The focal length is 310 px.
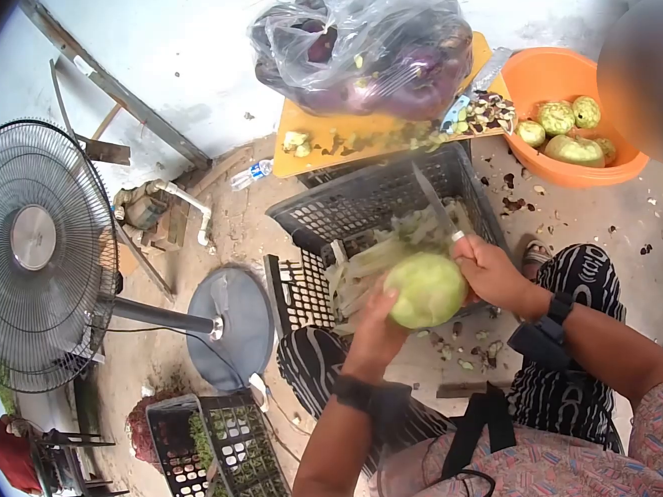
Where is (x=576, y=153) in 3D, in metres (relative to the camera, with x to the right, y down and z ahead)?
(0.608, -0.262, 0.576)

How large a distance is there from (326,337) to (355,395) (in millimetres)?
123

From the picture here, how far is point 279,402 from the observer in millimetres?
855

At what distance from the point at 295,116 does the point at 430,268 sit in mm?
621

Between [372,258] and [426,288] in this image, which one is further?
[372,258]

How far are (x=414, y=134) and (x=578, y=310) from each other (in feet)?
1.59

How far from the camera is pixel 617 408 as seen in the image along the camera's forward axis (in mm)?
240

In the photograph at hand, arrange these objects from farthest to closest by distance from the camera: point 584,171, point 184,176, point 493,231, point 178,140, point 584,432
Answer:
point 184,176 → point 178,140 → point 493,231 → point 584,171 → point 584,432

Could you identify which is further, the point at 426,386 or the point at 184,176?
the point at 184,176

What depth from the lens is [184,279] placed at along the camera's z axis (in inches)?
46.86

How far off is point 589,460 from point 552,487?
0.07 meters

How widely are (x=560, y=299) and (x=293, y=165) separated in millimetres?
639

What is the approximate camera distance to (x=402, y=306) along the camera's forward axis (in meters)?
0.36

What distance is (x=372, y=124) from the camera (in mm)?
681

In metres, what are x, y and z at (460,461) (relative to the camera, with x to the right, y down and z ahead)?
(0.131, 0.246, 0.266)

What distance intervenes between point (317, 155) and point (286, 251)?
0.40 m

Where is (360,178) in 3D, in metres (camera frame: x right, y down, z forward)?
(0.061, -0.155, 0.670)

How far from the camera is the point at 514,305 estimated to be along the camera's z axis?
0.29 metres

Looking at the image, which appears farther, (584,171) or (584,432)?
(584,171)

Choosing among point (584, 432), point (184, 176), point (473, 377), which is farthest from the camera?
point (184, 176)

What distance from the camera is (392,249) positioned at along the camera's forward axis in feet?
2.66

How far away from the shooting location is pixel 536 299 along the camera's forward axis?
28.0 centimetres

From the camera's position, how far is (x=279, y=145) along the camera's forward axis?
2.512 feet
